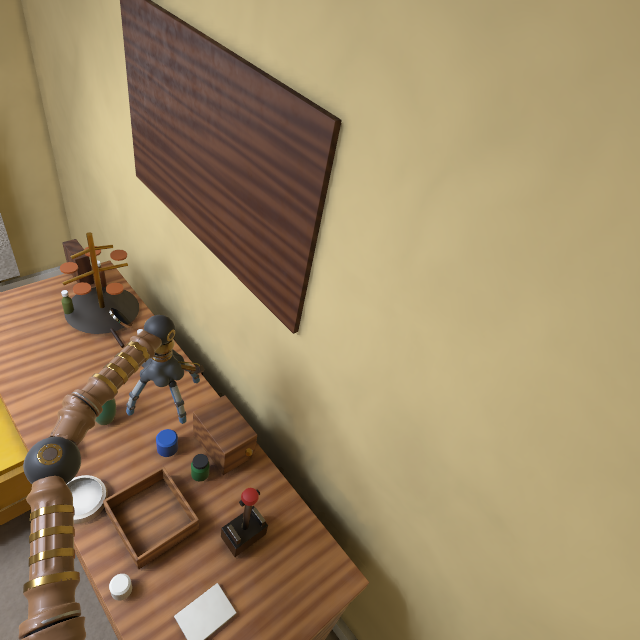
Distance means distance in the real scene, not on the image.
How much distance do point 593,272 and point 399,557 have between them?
3.845 ft

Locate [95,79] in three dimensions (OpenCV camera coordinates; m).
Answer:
(-0.934, -1.001, 2.039)

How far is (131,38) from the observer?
5.371 feet

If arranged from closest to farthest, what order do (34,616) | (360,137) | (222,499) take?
1. (34,616)
2. (360,137)
3. (222,499)

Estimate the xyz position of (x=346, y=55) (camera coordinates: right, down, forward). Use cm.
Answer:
(5.5, -54.7, 101.4)

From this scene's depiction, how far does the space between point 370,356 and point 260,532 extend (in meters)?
0.671

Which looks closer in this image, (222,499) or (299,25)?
(299,25)

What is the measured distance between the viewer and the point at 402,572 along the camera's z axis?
63.22 inches

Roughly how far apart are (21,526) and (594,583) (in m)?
2.345

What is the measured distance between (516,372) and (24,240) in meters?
3.184

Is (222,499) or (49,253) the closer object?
(222,499)

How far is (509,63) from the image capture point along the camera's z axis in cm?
77.7

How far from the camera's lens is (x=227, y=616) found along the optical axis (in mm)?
1378

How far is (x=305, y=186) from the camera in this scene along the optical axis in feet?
4.050

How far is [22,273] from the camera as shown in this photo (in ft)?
10.671

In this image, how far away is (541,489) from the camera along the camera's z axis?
40.98 inches

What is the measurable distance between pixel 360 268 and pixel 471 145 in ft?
1.396

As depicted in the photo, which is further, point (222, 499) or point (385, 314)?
point (222, 499)

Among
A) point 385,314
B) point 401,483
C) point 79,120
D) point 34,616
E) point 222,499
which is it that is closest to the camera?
point 34,616

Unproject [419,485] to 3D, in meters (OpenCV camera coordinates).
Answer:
(0.277, 0.460, 1.363)

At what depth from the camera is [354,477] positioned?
161.7 centimetres

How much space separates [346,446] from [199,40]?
50.10 inches

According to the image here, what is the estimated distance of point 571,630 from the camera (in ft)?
3.689
